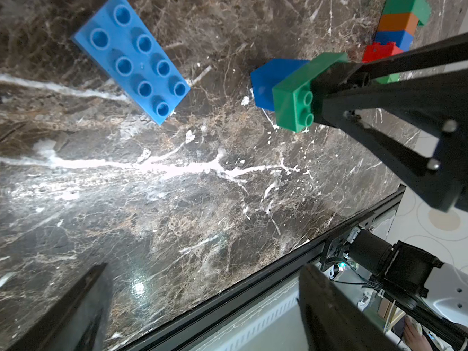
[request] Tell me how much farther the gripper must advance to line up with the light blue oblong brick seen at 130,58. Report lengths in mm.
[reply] 72
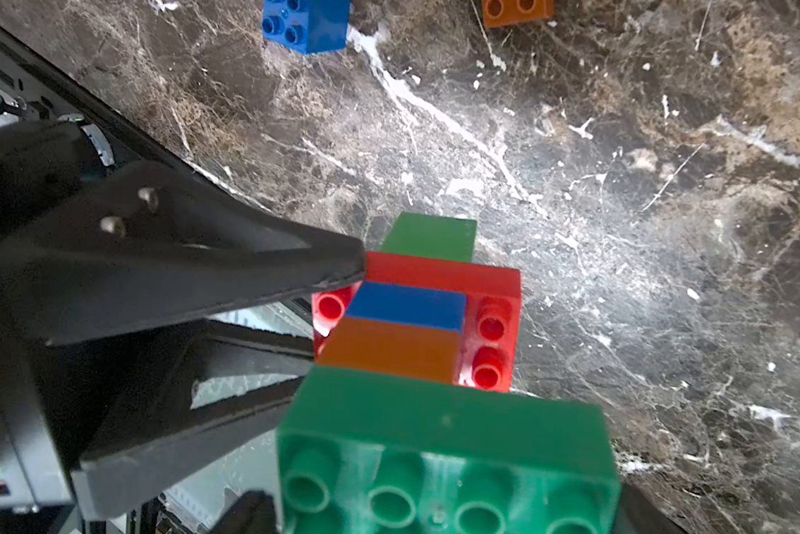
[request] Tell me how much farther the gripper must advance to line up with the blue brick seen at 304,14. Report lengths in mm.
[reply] 222
